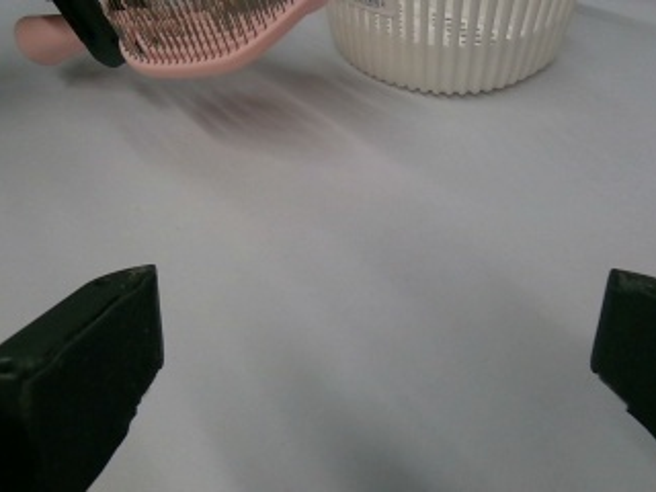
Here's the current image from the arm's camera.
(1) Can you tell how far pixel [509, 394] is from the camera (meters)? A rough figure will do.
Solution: 0.15 meters
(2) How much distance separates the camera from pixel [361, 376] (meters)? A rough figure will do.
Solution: 0.16 meters
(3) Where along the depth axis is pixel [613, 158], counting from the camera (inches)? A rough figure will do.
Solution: 8 inches
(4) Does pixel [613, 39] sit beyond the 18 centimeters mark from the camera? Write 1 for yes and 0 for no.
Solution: 1
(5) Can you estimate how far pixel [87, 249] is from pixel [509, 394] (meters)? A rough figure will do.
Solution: 0.19 meters
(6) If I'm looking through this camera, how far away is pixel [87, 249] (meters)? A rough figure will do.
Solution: 0.21 meters
